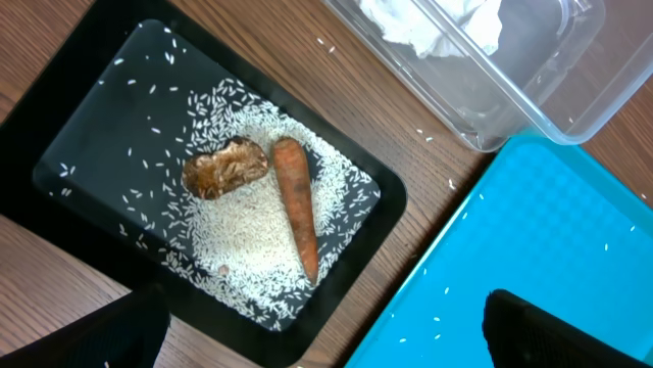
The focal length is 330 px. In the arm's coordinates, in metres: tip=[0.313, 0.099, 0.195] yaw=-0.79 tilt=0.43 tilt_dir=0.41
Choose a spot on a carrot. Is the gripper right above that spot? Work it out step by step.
Carrot: pixel (296, 221)
Going straight down, the gripper lands at: (290, 214)
Offset right in the image ≈ 0.004 m
Offset up in the image ≈ -0.006 m
Image right, in the arm's axes = (cos(yaw), sin(yaw)) = (cos(-0.79), sin(-0.79)) = (0.704, -0.710)
Image up, in the arm's axes = (-sin(yaw), cos(yaw)) = (0.710, 0.704)
Move = offset right × image right + offset up × image up = 0.004 × (0.704, -0.710) + (-0.006) × (0.710, 0.704) = (-0.001, -0.007) m
Target = tip + move = (0.313, 0.099) + (-0.001, -0.007) = (0.312, 0.092) m
Distance to move = √((-0.001)² + (-0.007)²) = 0.007 m
Lined up (within 0.02 m)? 0.007 < 0.02, so yes
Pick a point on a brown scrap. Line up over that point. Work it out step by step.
Brown scrap: pixel (225, 168)
Going straight down, the gripper lands at: (290, 214)
Offset right in the image ≈ -0.051 m
Offset up in the image ≈ 0.037 m
Image right, in the arm's axes = (cos(yaw), sin(yaw)) = (cos(-0.79), sin(-0.79)) = (0.704, -0.710)
Image up, in the arm's axes = (-sin(yaw), cos(yaw)) = (0.710, 0.704)
Move = offset right × image right + offset up × image up = -0.051 × (0.704, -0.710) + 0.037 × (0.710, 0.704) = (-0.010, 0.062) m
Target = tip + move = (0.313, 0.099) + (-0.010, 0.062) = (0.303, 0.161) m
Distance to move = √((-0.010)² + 0.062²) = 0.063 m
Lined up already (within 0.02 m)? 0.063 ≥ 0.02, so no
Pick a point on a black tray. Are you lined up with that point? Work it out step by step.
Black tray: pixel (92, 133)
Going straight down, the gripper lands at: (290, 214)
Offset right in the image ≈ -0.158 m
Offset up in the image ≈ 0.064 m
Image right, in the arm's axes = (cos(yaw), sin(yaw)) = (cos(-0.79), sin(-0.79)) = (0.704, -0.710)
Image up, in the arm's axes = (-sin(yaw), cos(yaw)) = (0.710, 0.704)
Move = offset right × image right + offset up × image up = -0.158 × (0.704, -0.710) + 0.064 × (0.710, 0.704) = (-0.066, 0.157) m
Target = tip + move = (0.313, 0.099) + (-0.066, 0.157) = (0.247, 0.256) m
Distance to move = √((-0.066)² + 0.157²) = 0.170 m
Lined up (within 0.02 m)? 0.170 ≥ 0.02, so no
